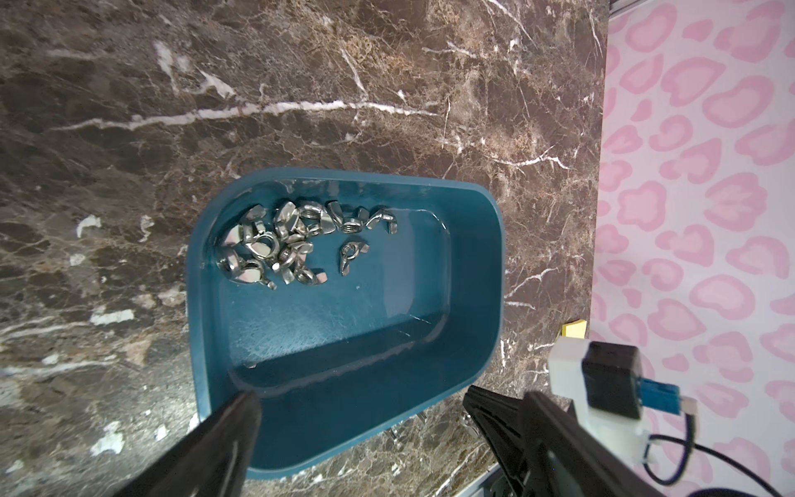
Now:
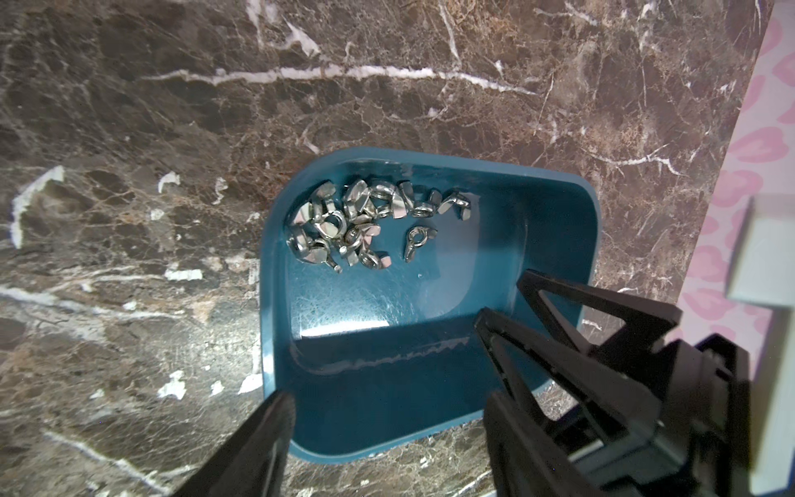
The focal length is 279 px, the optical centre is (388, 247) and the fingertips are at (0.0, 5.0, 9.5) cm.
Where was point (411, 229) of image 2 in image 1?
[344, 245]
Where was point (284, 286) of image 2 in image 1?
[219, 311]
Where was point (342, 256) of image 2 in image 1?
[275, 273]
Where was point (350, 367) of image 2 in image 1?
[297, 386]
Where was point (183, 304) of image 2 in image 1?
[114, 348]
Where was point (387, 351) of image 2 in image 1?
[337, 361]
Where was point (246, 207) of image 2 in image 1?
[176, 241]
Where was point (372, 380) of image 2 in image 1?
[321, 395]
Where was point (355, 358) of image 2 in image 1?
[302, 377]
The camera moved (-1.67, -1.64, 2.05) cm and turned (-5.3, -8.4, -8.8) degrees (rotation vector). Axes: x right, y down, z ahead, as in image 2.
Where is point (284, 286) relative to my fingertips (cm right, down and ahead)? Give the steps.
Match in image 1: (219, 311)
Lens distortion: small
With the camera's turn undone = (219, 311) rotated by (5.3, 8.4, 8.8) degrees = (267, 260)
Parallax in y = 260 - 286 = -26 px
Pixels from centre = 260 - 247 = 13 px
Depth = (focal length · move down - pixels from centre · move ahead) / parallax = (279 · (-1.64) - 13 · 2.05) / (-26) = (-457.56 - 26.65) / (-26) = -484.21 / (-26) = 18.6 cm
Right of the camera ≈ -6.9 cm
Down from the camera ≈ 2.4 cm
From the fingertips = (right, down, depth) - fingertips = (-6.9, 2.4, 18.6) - (0.0, 5.0, 9.5) = (-6.9, -2.6, 9.1) cm
Between the fingers? no
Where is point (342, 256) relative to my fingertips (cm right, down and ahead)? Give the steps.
Match in image 1: (275, 273)
Lens distortion: small
With the camera's turn undone = (275, 273) rotated by (5.3, 8.4, 8.8) degrees = (320, 233)
Parallax in y = 233 - 256 = -23 px
Pixels from centre = 233 - 247 = -14 px
Depth = (focal length · move down - pixels from centre · move ahead) / parallax = (279 · (-1.64) - (-14) · 2.05) / (-23) = (-457.56 - (-28.7)) / (-23) = -428.86 / (-23) = 18.6 cm
Right of the camera = (x - centre x) · depth / focal length = (342 - 388) · 18.6 / 279 = -3.1 cm
Down from the camera = (y - centre y) · depth / focal length = (256 - 247) · 18.6 / 279 = 0.6 cm
From the fingertips = (right, down, depth) - fingertips = (-3.1, 0.6, 18.6) - (0.0, 5.0, 9.5) = (-3.1, -4.4, 9.1) cm
Between the fingers? no
